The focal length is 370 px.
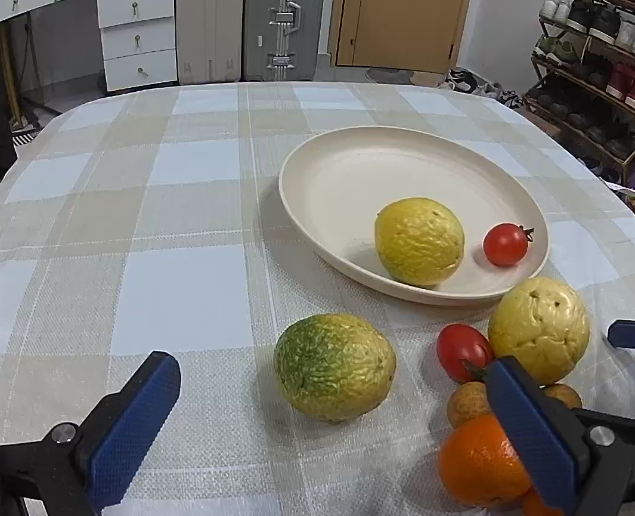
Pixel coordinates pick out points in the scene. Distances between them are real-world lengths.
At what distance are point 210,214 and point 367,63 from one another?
2191 mm

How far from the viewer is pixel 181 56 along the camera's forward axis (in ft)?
4.442

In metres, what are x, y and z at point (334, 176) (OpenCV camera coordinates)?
(0.013, -0.064, 0.281)

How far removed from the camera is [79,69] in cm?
151.7

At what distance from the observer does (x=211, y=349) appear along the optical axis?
6.81 inches

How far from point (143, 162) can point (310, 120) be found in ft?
0.588

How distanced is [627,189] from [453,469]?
0.895 m

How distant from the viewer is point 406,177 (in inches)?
11.51

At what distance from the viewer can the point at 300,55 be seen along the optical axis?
4.814 feet

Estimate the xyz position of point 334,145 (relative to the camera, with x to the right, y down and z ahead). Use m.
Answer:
(0.014, -0.093, 0.294)

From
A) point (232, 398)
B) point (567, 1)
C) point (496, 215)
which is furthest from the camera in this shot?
point (567, 1)

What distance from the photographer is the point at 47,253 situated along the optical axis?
203 millimetres

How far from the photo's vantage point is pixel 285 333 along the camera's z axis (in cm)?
14.8

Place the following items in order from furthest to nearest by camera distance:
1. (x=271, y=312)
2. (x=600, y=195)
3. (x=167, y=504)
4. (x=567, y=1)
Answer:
(x=567, y=1)
(x=600, y=195)
(x=271, y=312)
(x=167, y=504)

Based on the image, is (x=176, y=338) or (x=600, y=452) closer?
(x=600, y=452)

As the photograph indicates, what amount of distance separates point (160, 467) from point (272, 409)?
0.058m

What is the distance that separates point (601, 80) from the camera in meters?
1.006

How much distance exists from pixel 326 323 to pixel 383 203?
0.487 feet

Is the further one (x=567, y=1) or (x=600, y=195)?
(x=567, y=1)

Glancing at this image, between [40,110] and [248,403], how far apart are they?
2128mm

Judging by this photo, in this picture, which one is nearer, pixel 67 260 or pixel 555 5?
pixel 67 260

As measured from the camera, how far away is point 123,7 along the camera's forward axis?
1.093 meters

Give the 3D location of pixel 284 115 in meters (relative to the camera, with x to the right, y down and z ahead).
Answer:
(-0.036, -0.154, 0.376)
